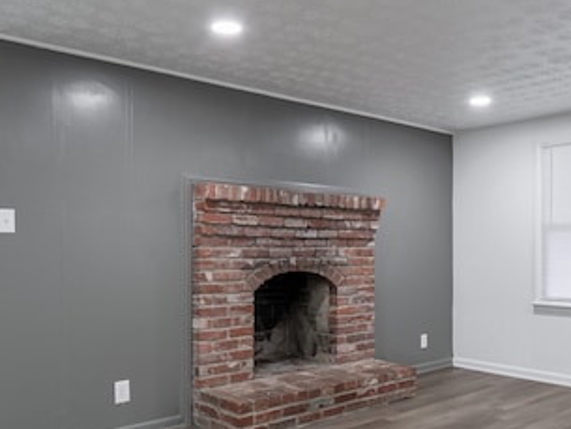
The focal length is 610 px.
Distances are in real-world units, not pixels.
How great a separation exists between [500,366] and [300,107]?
2.97 meters

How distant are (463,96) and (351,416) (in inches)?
98.0

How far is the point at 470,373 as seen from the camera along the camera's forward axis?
17.8 ft

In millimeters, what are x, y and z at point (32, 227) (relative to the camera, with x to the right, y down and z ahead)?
(-1405, 87, 3569)

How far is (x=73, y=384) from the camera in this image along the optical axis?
3.63 m

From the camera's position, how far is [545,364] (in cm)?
503

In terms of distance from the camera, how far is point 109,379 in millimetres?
3765

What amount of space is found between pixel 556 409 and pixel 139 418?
2.92 meters

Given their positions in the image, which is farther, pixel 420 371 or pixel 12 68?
pixel 420 371

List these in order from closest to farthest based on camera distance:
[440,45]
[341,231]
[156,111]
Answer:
[440,45]
[156,111]
[341,231]

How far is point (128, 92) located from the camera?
13.0ft

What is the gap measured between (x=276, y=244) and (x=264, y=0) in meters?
2.02

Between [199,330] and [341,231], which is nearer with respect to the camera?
[199,330]

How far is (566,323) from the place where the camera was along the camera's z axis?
16.2 ft

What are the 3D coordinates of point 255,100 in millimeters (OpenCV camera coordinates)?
(-200, -821, 4542)

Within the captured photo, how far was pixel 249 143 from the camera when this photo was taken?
4494 millimetres

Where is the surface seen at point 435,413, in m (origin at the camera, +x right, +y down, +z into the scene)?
(1.07, 1.42, 4.14)

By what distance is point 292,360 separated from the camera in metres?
5.12

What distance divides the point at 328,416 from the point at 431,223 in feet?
7.80

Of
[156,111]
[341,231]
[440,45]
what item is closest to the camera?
[440,45]

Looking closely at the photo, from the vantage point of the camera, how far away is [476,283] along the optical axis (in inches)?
223

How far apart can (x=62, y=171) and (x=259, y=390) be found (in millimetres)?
1808

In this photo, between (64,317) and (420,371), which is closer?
(64,317)
